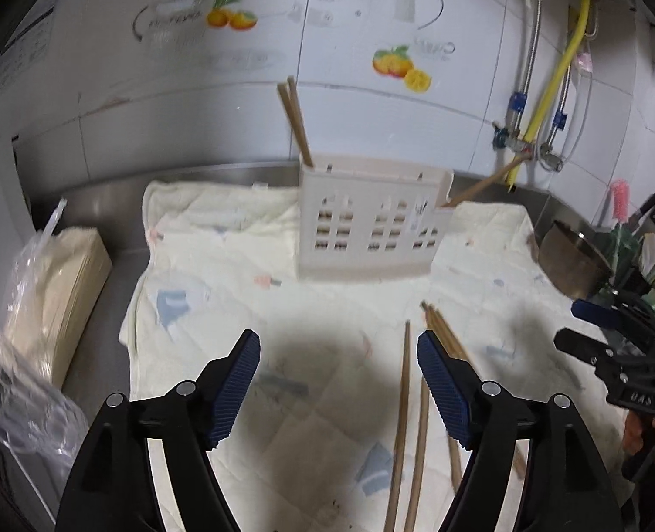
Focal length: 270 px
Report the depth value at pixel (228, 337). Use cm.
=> 25.3 cm
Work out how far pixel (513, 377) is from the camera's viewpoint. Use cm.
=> 23.7 cm
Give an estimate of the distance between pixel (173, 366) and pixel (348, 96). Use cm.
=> 38.4 cm
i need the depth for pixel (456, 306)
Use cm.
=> 32.1 cm
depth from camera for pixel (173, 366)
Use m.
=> 0.215 m
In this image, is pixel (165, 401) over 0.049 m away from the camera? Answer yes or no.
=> Yes
